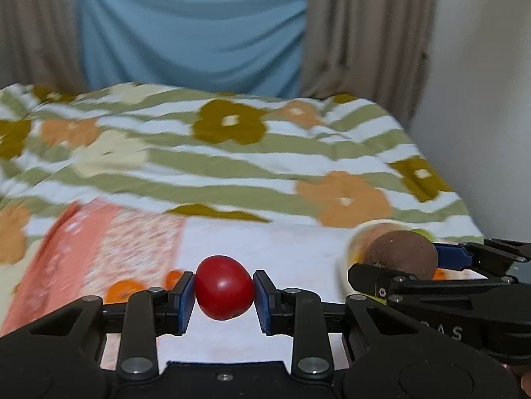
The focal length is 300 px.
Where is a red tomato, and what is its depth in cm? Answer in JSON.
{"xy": [224, 288], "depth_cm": 13.8}
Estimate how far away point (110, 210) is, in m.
0.445
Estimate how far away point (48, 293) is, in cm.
31.5
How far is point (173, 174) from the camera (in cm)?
82.4
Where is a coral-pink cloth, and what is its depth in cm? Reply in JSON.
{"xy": [97, 244], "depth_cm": 38.8}
